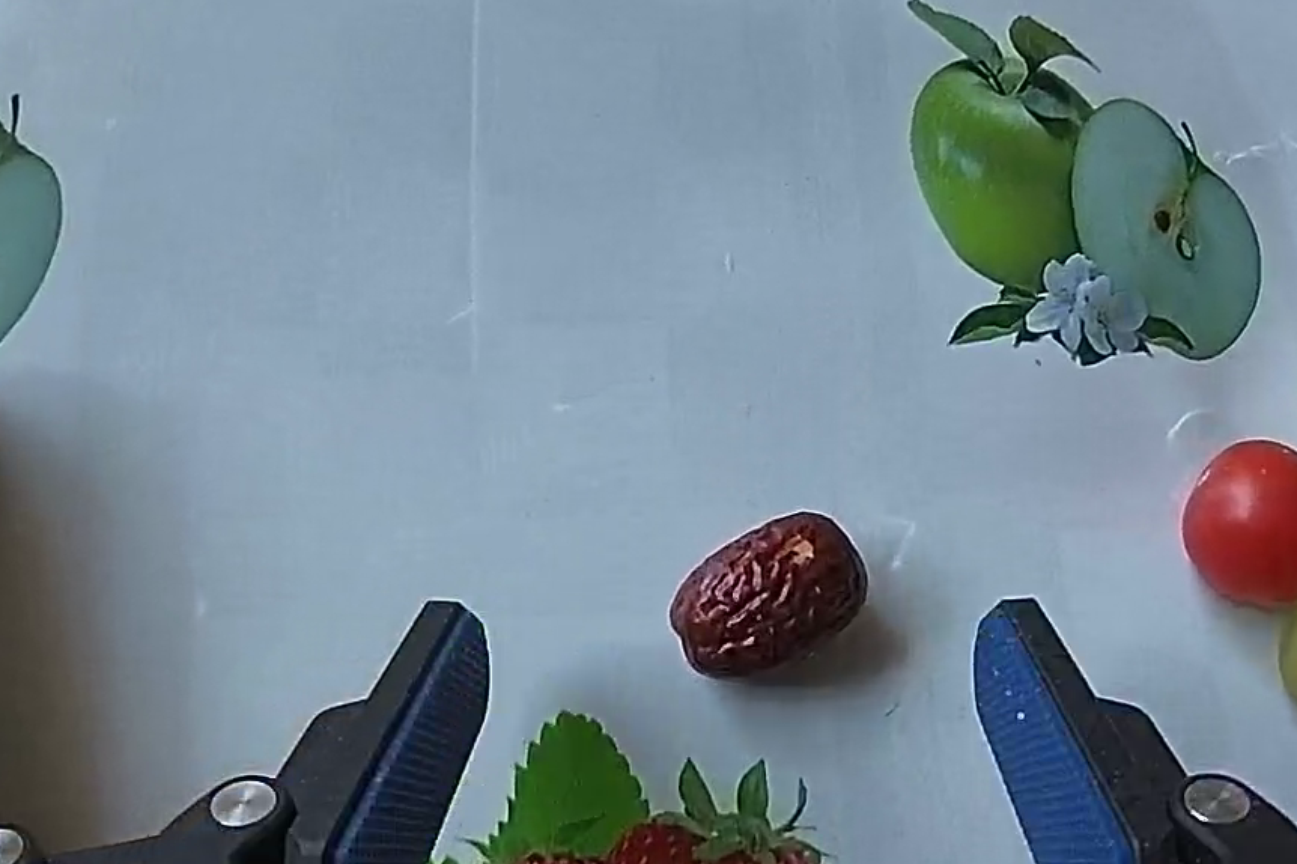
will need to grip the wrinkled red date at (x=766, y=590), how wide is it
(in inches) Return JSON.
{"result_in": 0.8}
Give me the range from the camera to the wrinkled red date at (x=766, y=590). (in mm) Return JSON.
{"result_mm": 128}
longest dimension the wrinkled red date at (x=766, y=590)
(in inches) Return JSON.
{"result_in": 1.1}
